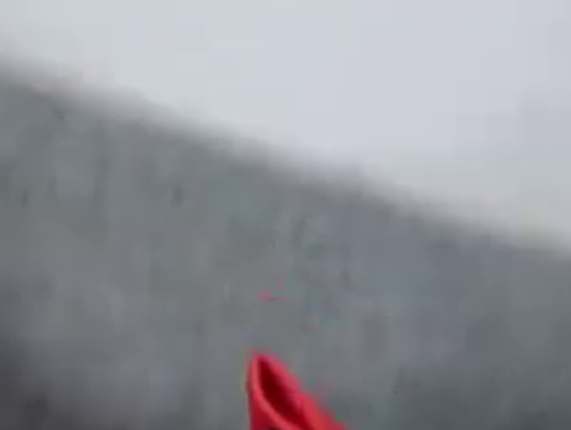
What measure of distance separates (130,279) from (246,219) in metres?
0.051

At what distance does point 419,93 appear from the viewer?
322 mm

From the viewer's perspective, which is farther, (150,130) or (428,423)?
(150,130)

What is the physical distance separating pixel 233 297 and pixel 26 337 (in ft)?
0.235

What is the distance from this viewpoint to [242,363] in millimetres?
310

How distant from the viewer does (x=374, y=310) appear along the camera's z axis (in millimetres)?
328

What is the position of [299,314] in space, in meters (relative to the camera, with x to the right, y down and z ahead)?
(0.005, 0.037, 0.324)

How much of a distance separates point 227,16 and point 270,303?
0.336 feet

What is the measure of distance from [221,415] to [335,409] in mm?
40

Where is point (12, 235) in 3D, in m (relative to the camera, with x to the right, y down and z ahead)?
(-0.096, 0.008, 0.325)

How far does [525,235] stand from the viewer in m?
0.357

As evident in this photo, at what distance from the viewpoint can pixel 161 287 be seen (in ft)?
1.055

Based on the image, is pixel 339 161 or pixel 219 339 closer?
pixel 219 339

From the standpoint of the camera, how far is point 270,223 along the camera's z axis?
0.344 metres

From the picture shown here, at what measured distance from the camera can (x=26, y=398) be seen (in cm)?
29.3

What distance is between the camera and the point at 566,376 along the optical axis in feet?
1.060

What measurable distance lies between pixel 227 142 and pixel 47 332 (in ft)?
0.347

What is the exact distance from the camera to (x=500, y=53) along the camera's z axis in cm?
29.8

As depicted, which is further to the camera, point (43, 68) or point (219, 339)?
point (43, 68)

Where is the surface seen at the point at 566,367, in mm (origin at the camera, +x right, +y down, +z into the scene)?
(108, 58, 326)

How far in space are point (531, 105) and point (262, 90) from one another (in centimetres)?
10.1
